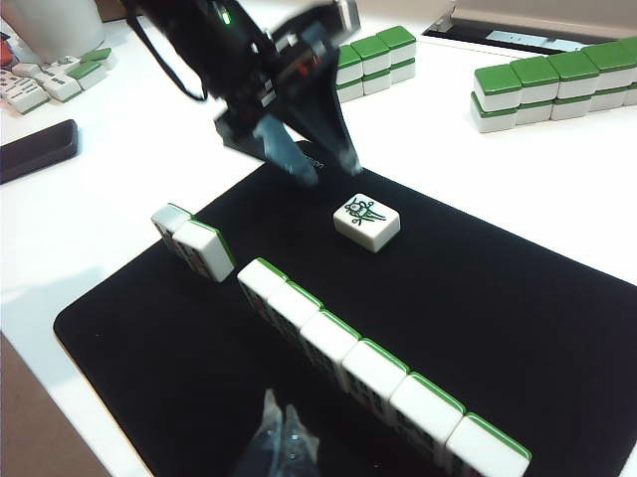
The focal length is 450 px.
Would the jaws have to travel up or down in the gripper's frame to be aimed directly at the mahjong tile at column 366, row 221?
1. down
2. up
1

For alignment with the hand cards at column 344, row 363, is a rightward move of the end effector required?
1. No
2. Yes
2

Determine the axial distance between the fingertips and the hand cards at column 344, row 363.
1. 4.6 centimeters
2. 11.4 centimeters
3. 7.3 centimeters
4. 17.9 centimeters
2

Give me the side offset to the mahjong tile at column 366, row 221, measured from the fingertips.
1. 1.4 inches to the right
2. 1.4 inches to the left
1

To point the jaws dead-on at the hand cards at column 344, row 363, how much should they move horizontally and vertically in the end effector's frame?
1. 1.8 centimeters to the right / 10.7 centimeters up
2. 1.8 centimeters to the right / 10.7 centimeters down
2

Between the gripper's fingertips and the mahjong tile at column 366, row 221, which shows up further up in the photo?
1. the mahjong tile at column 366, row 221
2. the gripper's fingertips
1

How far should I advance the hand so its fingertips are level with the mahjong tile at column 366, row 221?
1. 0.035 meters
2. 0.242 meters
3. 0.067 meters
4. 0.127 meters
2

